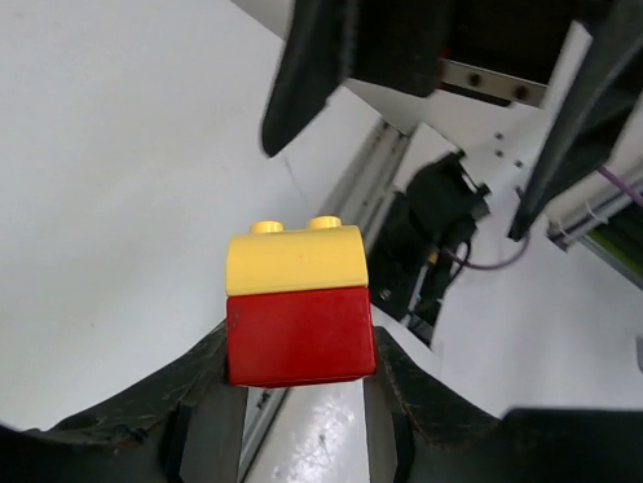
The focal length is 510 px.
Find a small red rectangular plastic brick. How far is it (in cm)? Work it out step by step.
Position in the image: (311, 336)
Edge pixels: (228, 343), (371, 332)
Size in the image = √((371 - 228)² + (343 - 332)²) = 143 px
Physical size ≈ 3.1 cm
Distance from the camera = focal length · physical size / size in the image = 510 · 3.1 / 143 = 11.1 cm
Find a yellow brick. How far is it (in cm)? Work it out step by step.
Position in the image: (271, 258)
Edge pixels: (227, 260), (363, 249)
Size in the image = √((363 - 227)² + (260 - 249)²) = 136 px
Physical size ≈ 3.1 cm
Distance from the camera = focal length · physical size / size in the image = 510 · 3.1 / 136 = 11.6 cm
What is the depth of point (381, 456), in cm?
9.2
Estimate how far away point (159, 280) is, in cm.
47.3
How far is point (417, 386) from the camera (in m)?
0.094
